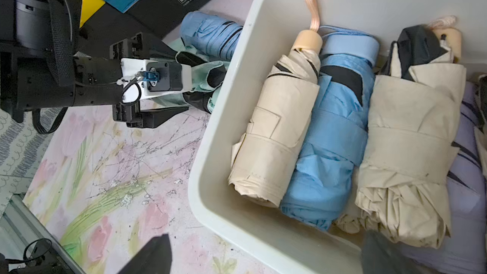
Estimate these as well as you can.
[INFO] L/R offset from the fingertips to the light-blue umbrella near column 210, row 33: 9.3 cm left.
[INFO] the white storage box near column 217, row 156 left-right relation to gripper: Left.
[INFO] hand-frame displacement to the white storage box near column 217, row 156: 4.1 cm left, 4.9 cm down and 11.6 cm forward.
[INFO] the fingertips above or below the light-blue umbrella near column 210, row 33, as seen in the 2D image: Below.
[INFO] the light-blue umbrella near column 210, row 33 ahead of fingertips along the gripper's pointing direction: 36.8 cm.
